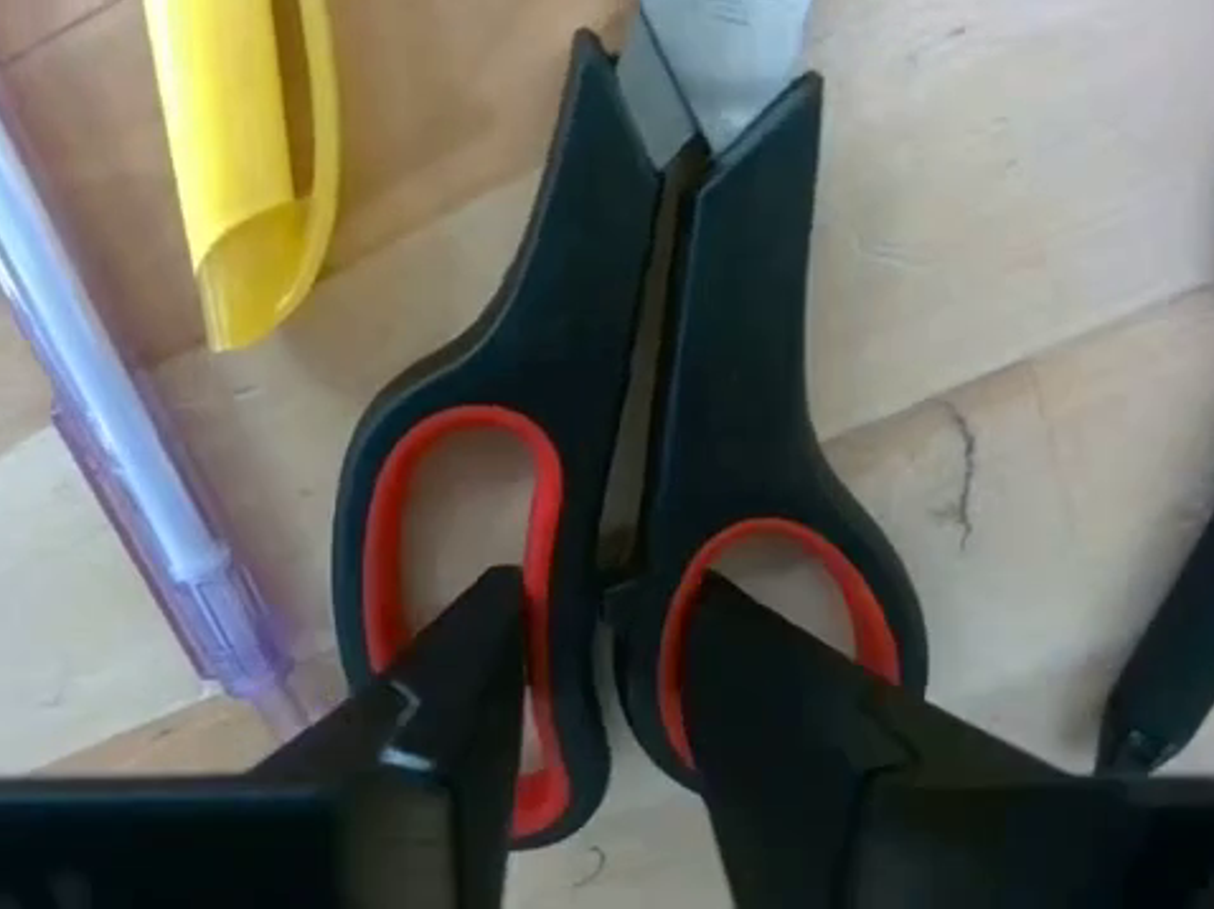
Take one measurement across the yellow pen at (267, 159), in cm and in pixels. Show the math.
Actual size ≈ 1.5 cm
Endpoints: (175, 175), (341, 147)
Size in the image = √((341 - 175)² + (175 - 147)²) = 168 px
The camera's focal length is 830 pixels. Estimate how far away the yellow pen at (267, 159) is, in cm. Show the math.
Distance from the camera = focal length · actual size / size in the image = 830 · 1.5 / 168 = 7.4 cm
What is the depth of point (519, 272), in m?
0.078
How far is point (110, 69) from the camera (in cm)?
7.7
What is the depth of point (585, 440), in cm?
8.2
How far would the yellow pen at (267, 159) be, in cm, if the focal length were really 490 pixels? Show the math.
Distance from the camera = focal length · actual size / size in the image = 490 · 1.5 / 168 = 4.4 cm
